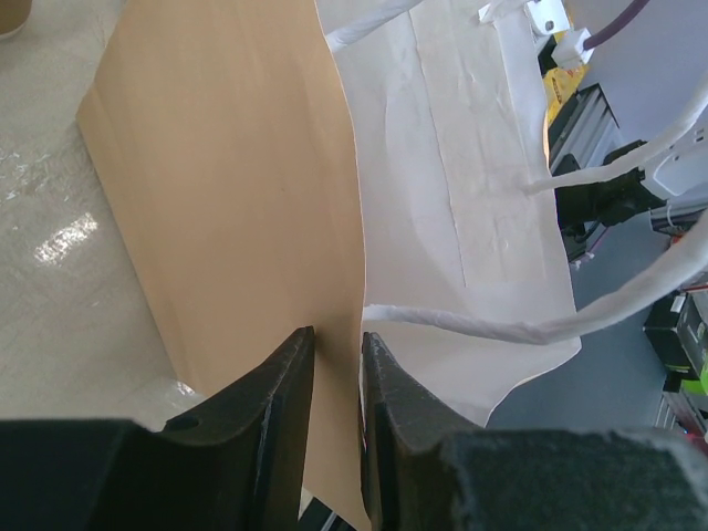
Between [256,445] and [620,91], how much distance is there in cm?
92.3

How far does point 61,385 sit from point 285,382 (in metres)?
0.274

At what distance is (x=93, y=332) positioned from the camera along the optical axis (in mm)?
304

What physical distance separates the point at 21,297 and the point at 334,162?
0.880 ft

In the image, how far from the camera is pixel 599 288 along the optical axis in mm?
721

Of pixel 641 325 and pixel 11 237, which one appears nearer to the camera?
pixel 11 237

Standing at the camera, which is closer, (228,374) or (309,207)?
(309,207)

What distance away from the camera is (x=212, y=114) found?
172mm

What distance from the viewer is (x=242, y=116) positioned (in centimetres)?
15.8

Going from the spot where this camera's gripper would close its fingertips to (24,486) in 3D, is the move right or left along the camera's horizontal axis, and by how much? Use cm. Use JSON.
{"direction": "left", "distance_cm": 1.6}

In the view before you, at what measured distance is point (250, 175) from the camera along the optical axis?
0.165 metres

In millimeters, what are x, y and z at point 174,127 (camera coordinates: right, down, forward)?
(-87, -66, 199)

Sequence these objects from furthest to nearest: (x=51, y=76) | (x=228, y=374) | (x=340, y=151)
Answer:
(x=51, y=76) → (x=228, y=374) → (x=340, y=151)

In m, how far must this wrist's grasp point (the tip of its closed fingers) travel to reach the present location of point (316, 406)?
0.027

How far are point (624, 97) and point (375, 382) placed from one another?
0.892 metres

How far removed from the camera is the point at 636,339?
2.560 ft

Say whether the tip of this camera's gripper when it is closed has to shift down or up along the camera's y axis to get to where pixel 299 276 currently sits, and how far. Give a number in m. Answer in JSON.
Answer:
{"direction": "up", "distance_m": 0.022}

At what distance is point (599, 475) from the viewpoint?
0.032 m

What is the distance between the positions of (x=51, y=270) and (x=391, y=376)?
29.3 cm

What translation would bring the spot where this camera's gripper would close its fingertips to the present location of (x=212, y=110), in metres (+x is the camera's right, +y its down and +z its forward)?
(-0.051, -0.088, 0.023)

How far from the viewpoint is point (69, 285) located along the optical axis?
29.8 centimetres

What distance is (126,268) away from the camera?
0.320 meters

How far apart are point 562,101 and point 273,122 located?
0.650m

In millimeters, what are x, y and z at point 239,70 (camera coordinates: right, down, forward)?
(-43, -70, 152)

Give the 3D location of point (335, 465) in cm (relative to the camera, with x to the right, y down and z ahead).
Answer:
(-0.9, 6.8, 14.9)

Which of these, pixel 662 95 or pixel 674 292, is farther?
pixel 674 292

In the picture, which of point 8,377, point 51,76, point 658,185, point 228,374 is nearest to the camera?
point 228,374
